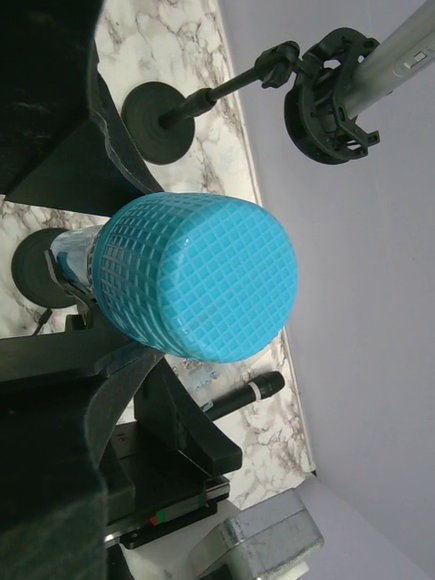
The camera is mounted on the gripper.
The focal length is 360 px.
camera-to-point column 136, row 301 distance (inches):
3.1
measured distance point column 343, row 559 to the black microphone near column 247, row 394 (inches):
16.1
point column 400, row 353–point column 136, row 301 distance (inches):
20.5
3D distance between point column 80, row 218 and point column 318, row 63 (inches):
13.5
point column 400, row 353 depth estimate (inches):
19.9
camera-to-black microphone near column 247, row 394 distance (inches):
26.2
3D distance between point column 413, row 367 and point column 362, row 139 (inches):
13.7
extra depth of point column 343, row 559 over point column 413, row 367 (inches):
8.6
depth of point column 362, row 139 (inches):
11.5
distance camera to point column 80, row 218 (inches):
19.2
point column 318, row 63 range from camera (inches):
11.6
